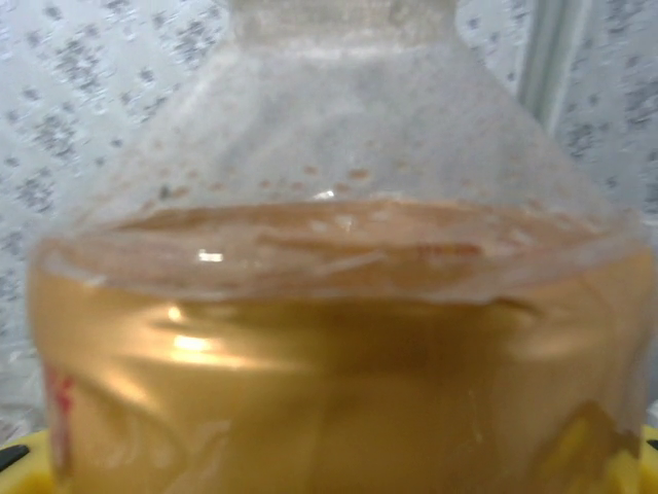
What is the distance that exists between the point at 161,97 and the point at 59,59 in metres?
0.10

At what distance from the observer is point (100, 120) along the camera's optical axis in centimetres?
42.7

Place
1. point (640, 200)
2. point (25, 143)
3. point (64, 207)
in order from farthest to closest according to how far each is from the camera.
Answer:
point (64, 207) > point (25, 143) > point (640, 200)

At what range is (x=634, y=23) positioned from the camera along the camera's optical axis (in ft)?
1.16

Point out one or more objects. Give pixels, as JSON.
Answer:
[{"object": "copper-brown plastic bottle", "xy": [329, 351]}]

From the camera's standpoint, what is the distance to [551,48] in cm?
43.3

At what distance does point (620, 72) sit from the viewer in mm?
375

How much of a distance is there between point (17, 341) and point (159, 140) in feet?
1.39

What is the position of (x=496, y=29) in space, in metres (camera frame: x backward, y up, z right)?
(-0.437, 0.239, 0.182)

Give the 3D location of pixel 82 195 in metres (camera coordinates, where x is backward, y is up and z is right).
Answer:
(-0.477, 0.063, -0.297)

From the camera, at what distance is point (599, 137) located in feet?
1.36

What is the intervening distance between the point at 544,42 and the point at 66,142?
53.5 cm

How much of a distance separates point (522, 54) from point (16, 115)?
0.55 metres

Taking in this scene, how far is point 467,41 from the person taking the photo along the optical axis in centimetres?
44.0

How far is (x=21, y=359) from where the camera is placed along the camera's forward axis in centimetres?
57.8

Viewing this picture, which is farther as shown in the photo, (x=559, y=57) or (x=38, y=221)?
(x=38, y=221)

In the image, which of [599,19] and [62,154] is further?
[62,154]

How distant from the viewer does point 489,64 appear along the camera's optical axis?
18.16 inches
